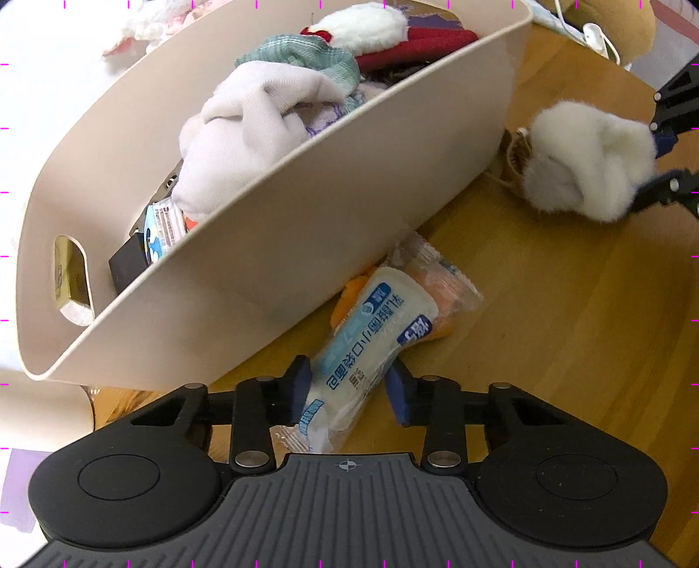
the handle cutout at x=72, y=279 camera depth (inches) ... 5.9
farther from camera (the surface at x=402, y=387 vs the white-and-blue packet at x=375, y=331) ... white-and-blue packet at x=375, y=331
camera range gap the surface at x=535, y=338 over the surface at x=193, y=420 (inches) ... 3.2
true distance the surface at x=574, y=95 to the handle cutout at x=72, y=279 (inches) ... 16.7
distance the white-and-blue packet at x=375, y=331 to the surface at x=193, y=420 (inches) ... 3.5
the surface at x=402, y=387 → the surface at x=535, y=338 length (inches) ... 3.9
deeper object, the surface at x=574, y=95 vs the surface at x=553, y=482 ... surface at x=574, y=95
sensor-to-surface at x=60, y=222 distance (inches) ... 6.2
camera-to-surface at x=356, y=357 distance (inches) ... 5.8
